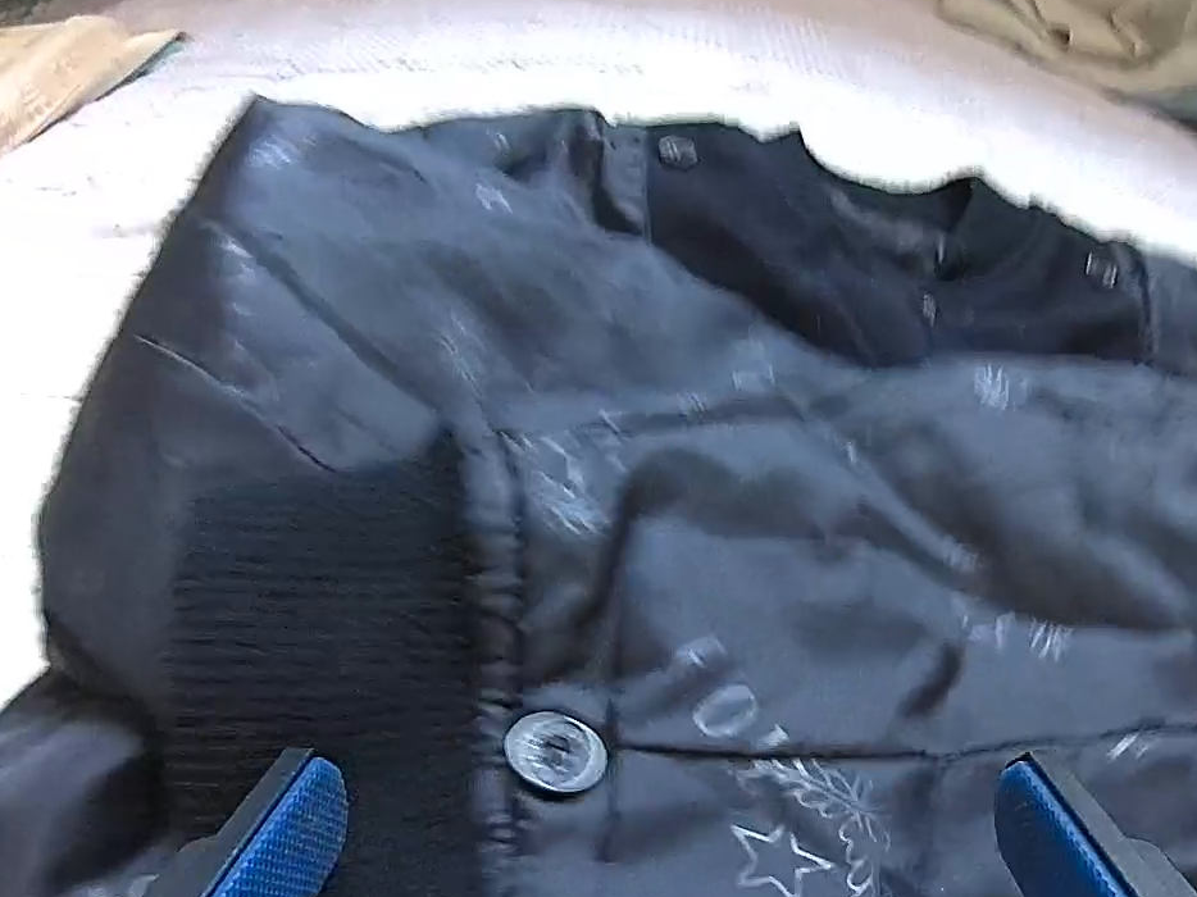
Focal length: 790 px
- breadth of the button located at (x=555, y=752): 1.6 centimeters.
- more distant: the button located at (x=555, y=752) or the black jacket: The black jacket.
